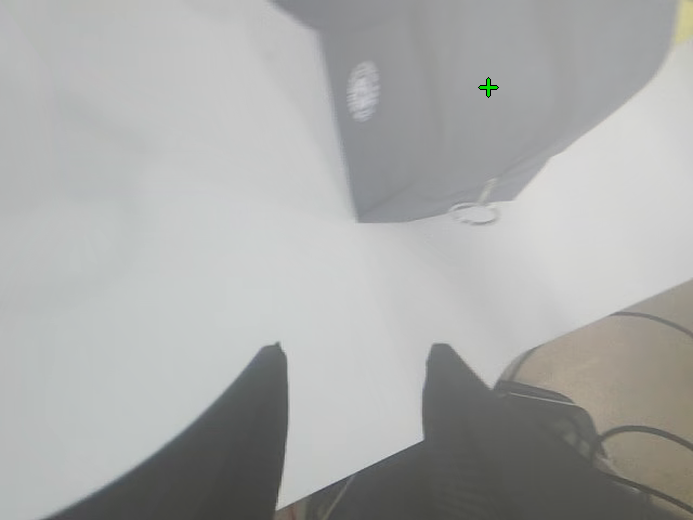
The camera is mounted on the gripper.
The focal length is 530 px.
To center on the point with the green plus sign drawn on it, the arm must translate right.
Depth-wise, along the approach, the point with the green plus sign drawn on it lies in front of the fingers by 15cm.
